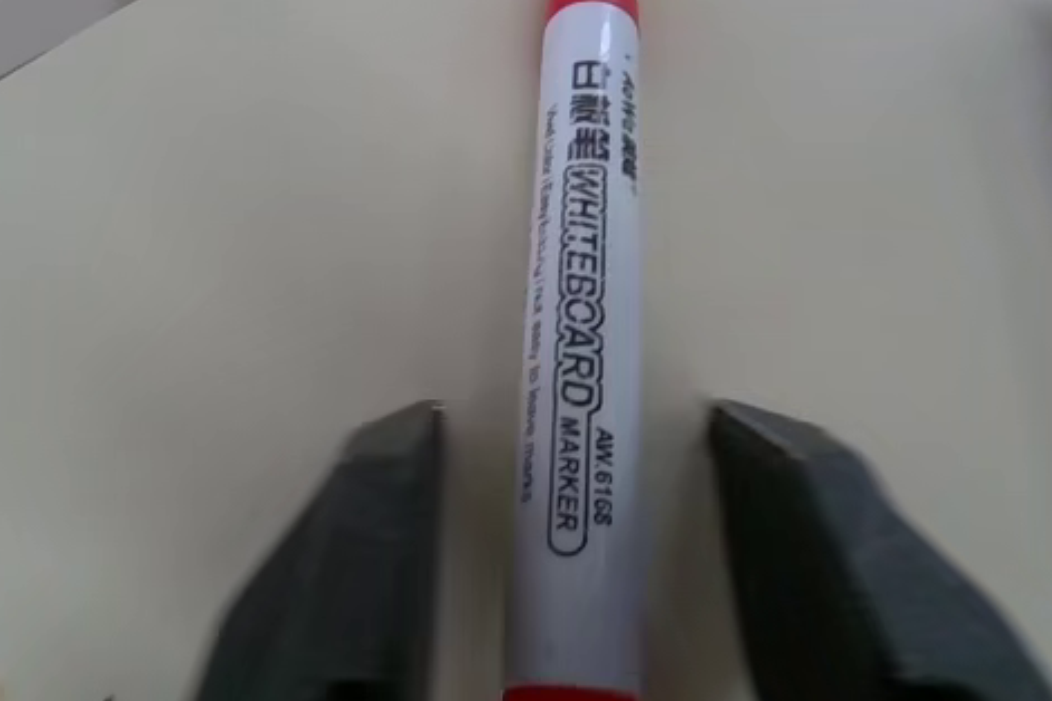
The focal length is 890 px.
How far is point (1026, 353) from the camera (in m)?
0.105
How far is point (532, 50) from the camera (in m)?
0.127
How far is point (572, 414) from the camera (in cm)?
10.0
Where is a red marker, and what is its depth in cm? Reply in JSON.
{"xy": [575, 365], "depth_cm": 10.3}
